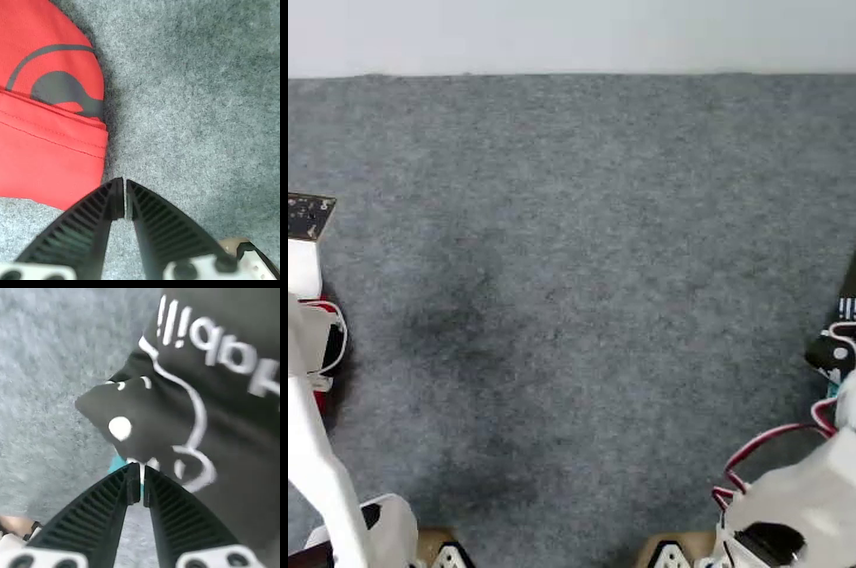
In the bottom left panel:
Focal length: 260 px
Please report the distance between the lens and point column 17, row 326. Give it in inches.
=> 6.8 inches
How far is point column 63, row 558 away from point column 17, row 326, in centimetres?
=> 15.2 centimetres
